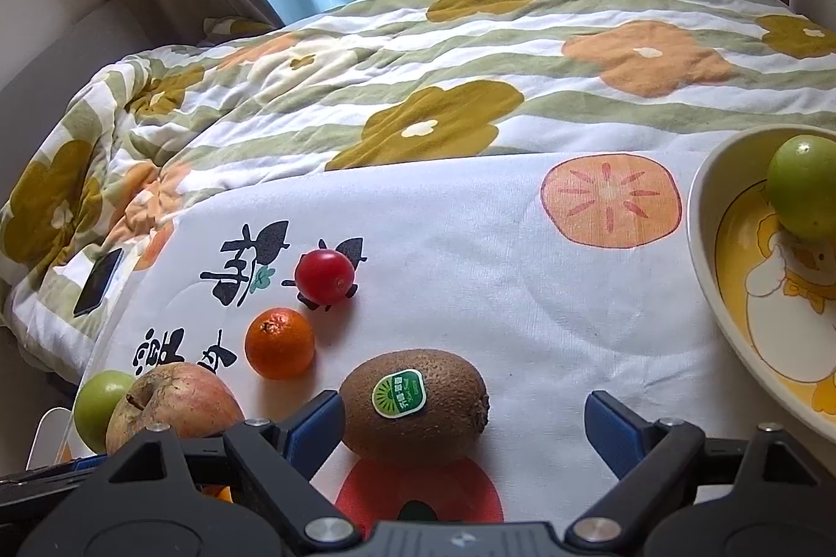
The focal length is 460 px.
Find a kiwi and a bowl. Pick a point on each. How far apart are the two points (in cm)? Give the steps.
Kiwi: at (415, 403), depth ≈ 16.0 cm
Bowl: at (706, 255), depth ≈ 17.5 cm
Difference in the image plane ≈ 13.4 cm
Depth difference = 17.5 - 16.0 = 1.5 cm
Total distance = sqrt(difference in the image plane^2 + depth difference^2) = sqrt(13.4^2 + 1.5^2) = 13.5 cm
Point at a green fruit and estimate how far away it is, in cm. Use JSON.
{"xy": [812, 186], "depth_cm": 16.5}
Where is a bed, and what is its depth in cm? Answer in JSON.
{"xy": [516, 73], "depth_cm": 65.5}
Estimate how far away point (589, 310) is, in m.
0.207
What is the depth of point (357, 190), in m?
0.296
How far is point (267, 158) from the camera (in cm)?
70.2
